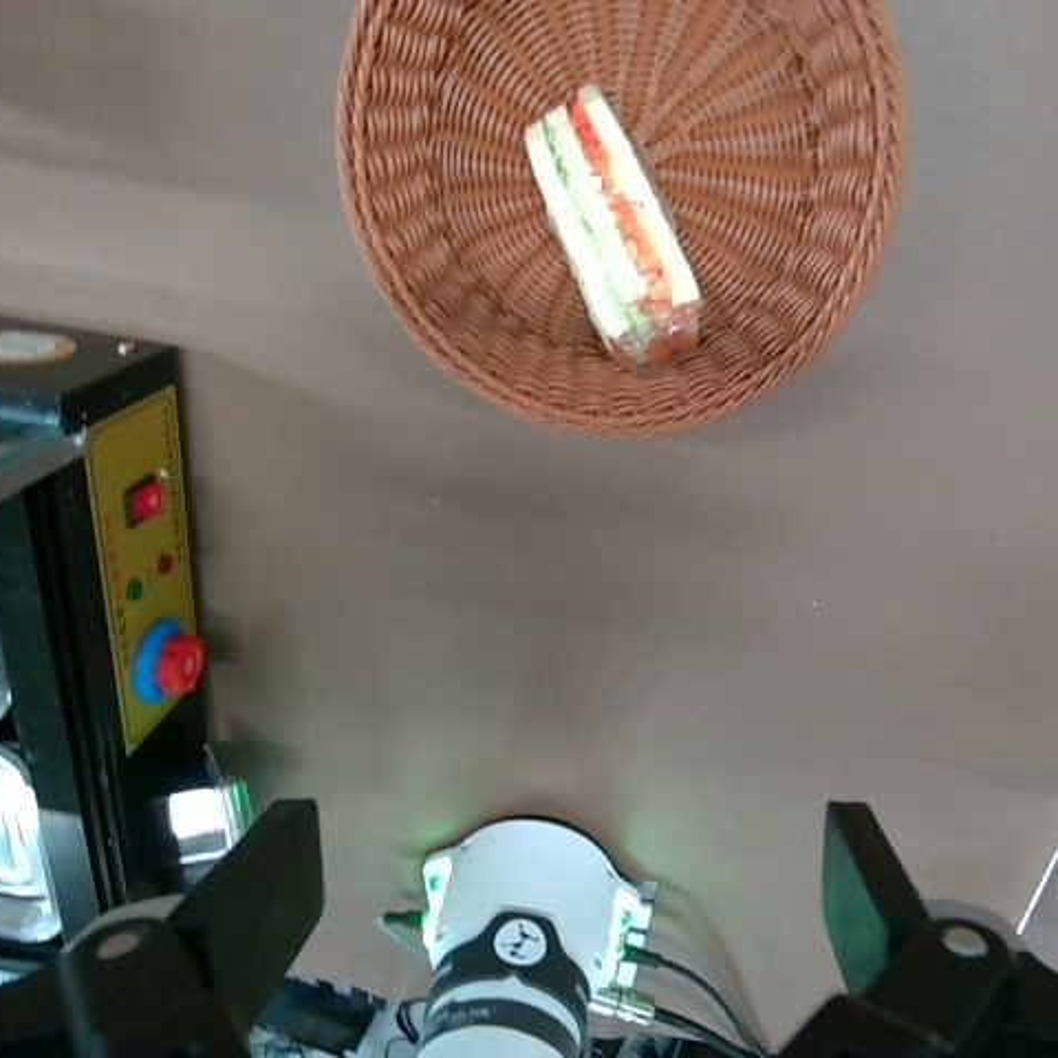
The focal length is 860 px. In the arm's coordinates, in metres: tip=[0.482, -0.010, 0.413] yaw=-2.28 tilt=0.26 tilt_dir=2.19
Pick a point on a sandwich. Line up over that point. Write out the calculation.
Sandwich: pixel (613, 221)
Going straight down, the gripper lands at: (659, 362)
Offset right in the picture ≈ -0.020 m
Offset up in the picture ≈ 0.086 m
Picture right, in the arm's axes = (cos(yaw), sin(yaw)) = (cos(-2.28), sin(-2.28)) = (-0.651, -0.759)
Picture up, in the arm's axes = (-sin(yaw), cos(yaw)) = (0.759, -0.651)
Move = offset right × picture right + offset up × picture up = -0.020 × (-0.651, -0.759) + 0.086 × (0.759, -0.651) = (0.078, -0.041) m
Goal = tip + move = (0.482, -0.010) + (0.078, -0.041) = (0.560, -0.051) m
Length of the move = √(0.078² + (-0.041)²) = 0.088 m
Already lined up (within 0.02 m)? 0.088 ≥ 0.02, so no
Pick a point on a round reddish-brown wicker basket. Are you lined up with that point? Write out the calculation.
Round reddish-brown wicker basket: pixel (439, 333)
Going straight down, the gripper lands at: (659, 362)
Offset right in the picture ≈ -0.124 m
Offset up in the picture ≈ 0.024 m
Picture right, in the arm's axes = (cos(yaw), sin(yaw)) = (cos(-2.28), sin(-2.28)) = (-0.651, -0.759)
Picture up, in the arm's axes = (-sin(yaw), cos(yaw)) = (0.759, -0.651)
Move = offset right × picture right + offset up × picture up = -0.124 × (-0.651, -0.759) + 0.024 × (0.759, -0.651) = (0.099, 0.078) m
Goal = tip + move = (0.482, -0.010) + (0.099, 0.078) = (0.581, 0.068) m
Length of the move = √(0.099² + 0.078²) = 0.126 m
Lined up (within 0.02 m)? 0.126 ≥ 0.02, so no
